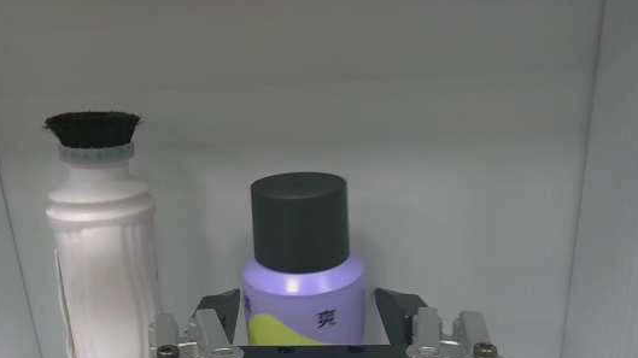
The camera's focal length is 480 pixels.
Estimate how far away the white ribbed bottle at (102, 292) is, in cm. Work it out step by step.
True span: about 3.7 cm
Edge pixels: (62, 299), (157, 284)
Apparent span = sqrt((157 - 62)^2 + (299 - 284)^2) = 96 px
Depth = focal length * true span / apparent span = 480 * 3.7 / 96 = 18.5 cm
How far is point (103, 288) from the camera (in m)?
0.18
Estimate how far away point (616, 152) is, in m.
0.19
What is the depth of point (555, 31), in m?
0.20
